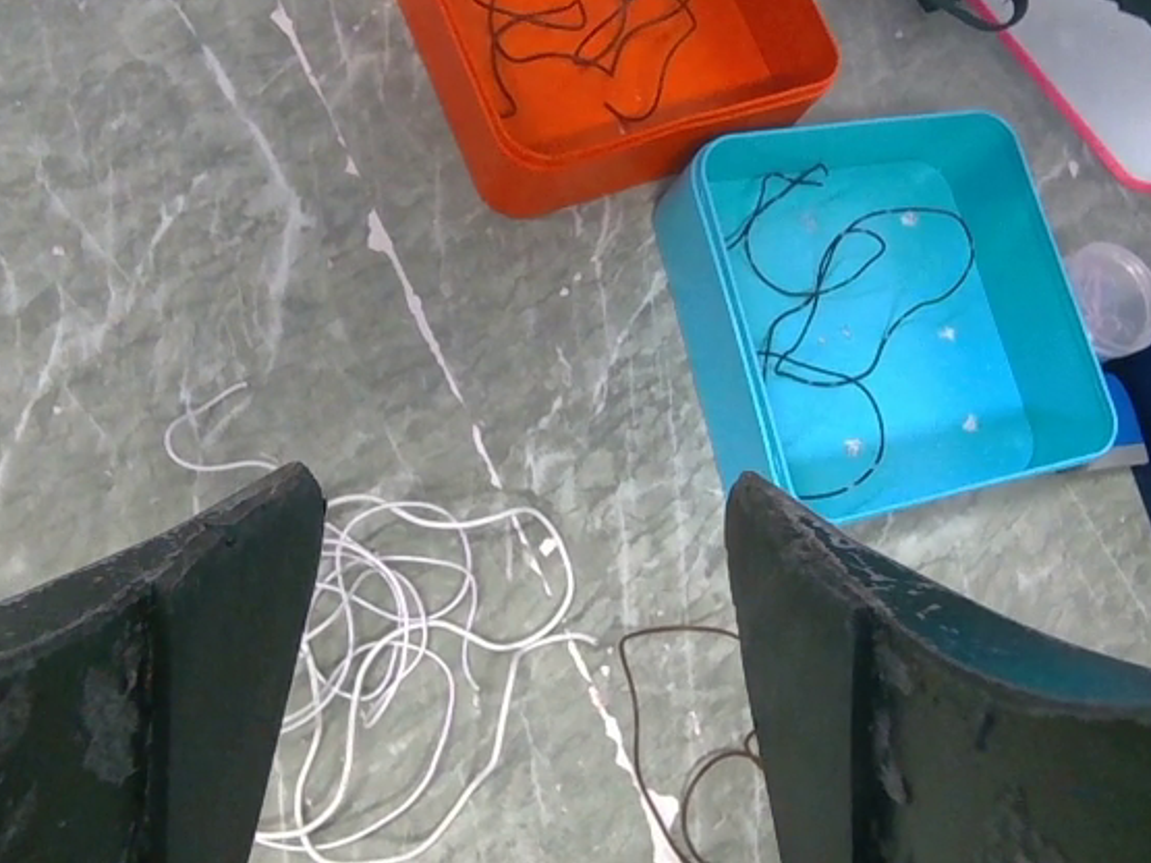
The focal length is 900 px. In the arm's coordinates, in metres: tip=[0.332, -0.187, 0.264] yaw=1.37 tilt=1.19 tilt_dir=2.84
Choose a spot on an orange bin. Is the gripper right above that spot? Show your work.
Orange bin: at (569, 127)
Where the gripper would land: (403, 580)
Error right in the picture ≈ 0.070 m
Error up in the picture ≈ 0.228 m
Picture right, in the arm's axes = (cos(yaw), sin(yaw)) = (cos(1.37), sin(1.37)) = (0.199, 0.980)
Picture up, in the arm's axes = (-sin(yaw), cos(yaw)) = (-0.980, 0.199)
Move = error right × picture right + error up × picture up = 0.070 × (0.199, 0.980) + 0.228 × (-0.980, 0.199) = (-0.210, 0.114) m
Target = tip + move = (0.332, -0.187) + (-0.210, 0.114) = (0.122, -0.073) m
Distance to move = √((-0.210)² + 0.114²) = 0.239 m
Lined up (within 0.02 m)? 0.239 ≥ 0.02, so no
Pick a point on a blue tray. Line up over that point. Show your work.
Blue tray: at (905, 393)
Where the gripper would land: (403, 580)
Error right in the picture ≈ 0.254 m
Error up in the picture ≈ 0.103 m
Picture right, in the arm's axes = (cos(yaw), sin(yaw)) = (cos(1.37), sin(1.37)) = (0.199, 0.980)
Picture up, in the arm's axes = (-sin(yaw), cos(yaw)) = (-0.980, 0.199)
Move = error right × picture right + error up × picture up = 0.254 × (0.199, 0.980) + 0.103 × (-0.980, 0.199) = (-0.050, 0.269) m
Target = tip + move = (0.332, -0.187) + (-0.050, 0.269) = (0.282, 0.082) m
Distance to move = √((-0.050)² + 0.269²) = 0.274 m
Lined up before moving (within 0.02 m)? 0.274 ≥ 0.02, so no
